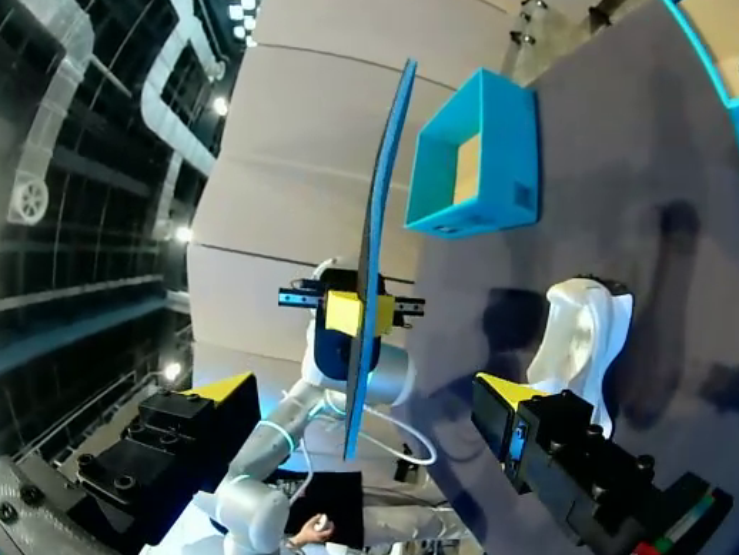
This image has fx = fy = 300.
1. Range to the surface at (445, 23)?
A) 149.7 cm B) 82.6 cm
A
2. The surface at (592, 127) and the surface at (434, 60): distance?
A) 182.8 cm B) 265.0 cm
A
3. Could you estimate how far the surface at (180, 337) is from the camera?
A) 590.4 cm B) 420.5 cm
A
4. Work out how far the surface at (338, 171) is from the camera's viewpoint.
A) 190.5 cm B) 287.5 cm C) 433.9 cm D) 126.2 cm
A
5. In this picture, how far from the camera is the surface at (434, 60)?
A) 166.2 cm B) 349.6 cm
A
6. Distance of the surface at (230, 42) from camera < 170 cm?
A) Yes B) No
B
